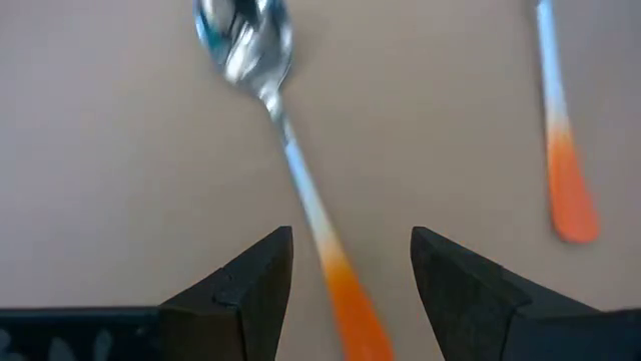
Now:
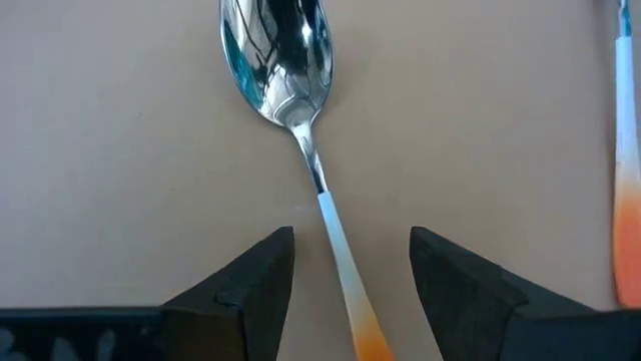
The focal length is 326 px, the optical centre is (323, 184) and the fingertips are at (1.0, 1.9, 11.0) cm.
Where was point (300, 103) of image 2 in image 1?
[264, 70]
